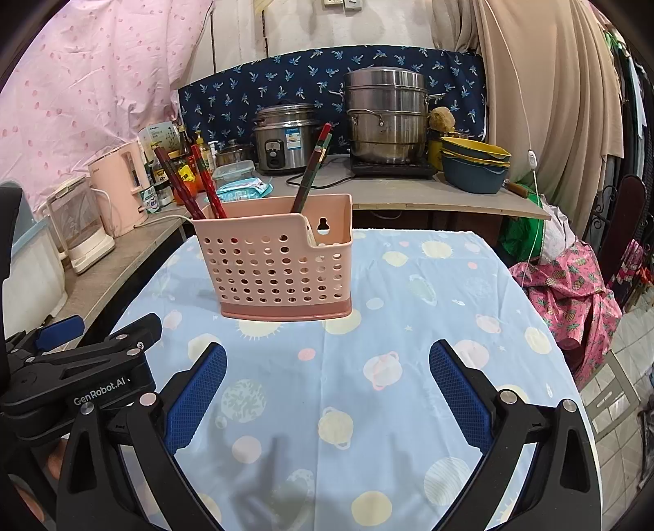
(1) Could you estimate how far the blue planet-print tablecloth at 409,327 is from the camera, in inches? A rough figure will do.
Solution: Estimated at 12 inches.
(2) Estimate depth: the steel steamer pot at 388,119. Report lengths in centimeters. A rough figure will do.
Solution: It's roughly 62 centimeters from the lens.
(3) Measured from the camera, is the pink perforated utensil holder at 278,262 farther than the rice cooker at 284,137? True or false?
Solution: false
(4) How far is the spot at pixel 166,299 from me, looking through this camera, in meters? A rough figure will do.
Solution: It's about 0.36 meters away.
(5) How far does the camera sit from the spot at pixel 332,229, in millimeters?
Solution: That's 319 millimeters.
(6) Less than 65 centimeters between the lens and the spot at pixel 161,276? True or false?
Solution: true
